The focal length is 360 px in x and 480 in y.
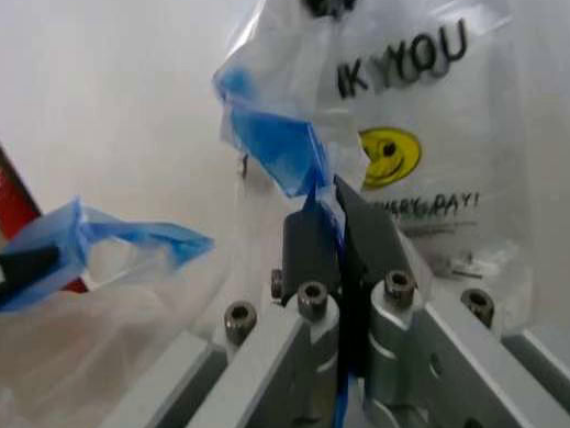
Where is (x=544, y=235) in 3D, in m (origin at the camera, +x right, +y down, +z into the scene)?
(0.341, 0.021, 0.458)

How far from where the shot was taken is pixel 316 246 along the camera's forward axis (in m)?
0.106

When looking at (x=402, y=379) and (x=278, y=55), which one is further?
(x=278, y=55)

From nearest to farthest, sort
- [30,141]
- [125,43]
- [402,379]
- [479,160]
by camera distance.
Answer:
[402,379] < [479,160] < [125,43] < [30,141]

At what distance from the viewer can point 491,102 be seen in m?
0.360

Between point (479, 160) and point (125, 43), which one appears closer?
point (479, 160)

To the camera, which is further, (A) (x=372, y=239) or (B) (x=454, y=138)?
(B) (x=454, y=138)

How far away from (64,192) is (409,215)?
2.380ft

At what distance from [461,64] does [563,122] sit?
0.474 ft

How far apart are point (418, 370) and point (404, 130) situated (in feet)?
1.193

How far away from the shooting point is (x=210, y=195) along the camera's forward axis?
634 millimetres

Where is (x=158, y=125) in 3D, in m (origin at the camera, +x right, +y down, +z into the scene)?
(-0.212, -0.112, 0.601)

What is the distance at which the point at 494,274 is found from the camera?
1.358 feet

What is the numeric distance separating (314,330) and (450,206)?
392mm

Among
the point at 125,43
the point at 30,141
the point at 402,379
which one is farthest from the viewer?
the point at 30,141

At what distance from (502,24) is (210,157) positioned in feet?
1.402

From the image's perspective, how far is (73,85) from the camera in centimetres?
62.5

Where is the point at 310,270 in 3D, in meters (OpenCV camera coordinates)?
(0.007, 0.012, 0.098)

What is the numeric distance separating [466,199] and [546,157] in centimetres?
10.6

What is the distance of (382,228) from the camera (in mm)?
111

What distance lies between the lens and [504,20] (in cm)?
33.1

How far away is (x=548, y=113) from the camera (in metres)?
0.392

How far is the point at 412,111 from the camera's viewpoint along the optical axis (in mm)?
400
